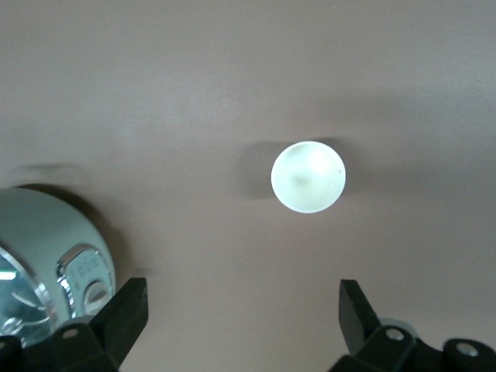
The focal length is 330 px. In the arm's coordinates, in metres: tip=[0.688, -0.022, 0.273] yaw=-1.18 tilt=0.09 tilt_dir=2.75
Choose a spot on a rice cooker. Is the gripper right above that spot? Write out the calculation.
Rice cooker: pixel (42, 246)
Going straight down, the gripper lands at: (269, 189)
Offset right in the image ≈ -0.242 m
Offset up in the image ≈ -0.041 m
Image right, in the arm's axes = (cos(yaw), sin(yaw)) = (cos(-1.18), sin(-1.18)) = (0.381, -0.925)
Image up, in the arm's axes = (-sin(yaw), cos(yaw)) = (0.925, 0.381)
Move = offset right * image right + offset up * image up = -0.242 * (0.381, -0.925) + (-0.041) * (0.925, 0.381) = (-0.130, 0.208) m
Goal = tip + move = (0.688, -0.022) + (-0.130, 0.208) = (0.558, 0.186) m
Length of the move = sqrt((-0.130)^2 + 0.208^2) = 0.245 m
Lined up (within 0.02 m)? 0.245 >= 0.02, so no
